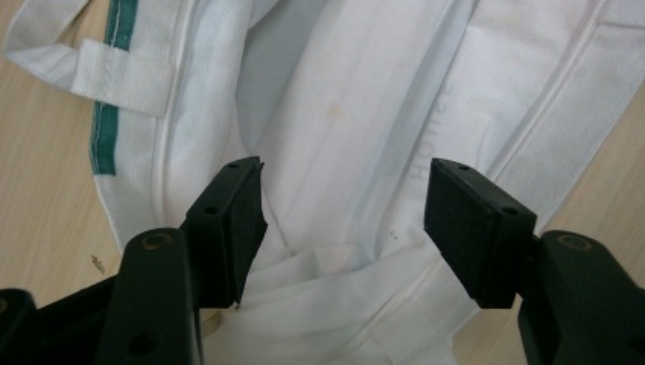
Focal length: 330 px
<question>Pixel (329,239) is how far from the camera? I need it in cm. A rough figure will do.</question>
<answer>Close to 20cm.</answer>
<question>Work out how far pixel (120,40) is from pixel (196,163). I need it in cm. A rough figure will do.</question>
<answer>Roughly 6cm.</answer>
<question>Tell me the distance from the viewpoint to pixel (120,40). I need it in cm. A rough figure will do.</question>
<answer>Roughly 14cm.</answer>
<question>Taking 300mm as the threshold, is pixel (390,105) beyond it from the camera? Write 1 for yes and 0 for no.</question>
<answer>0</answer>
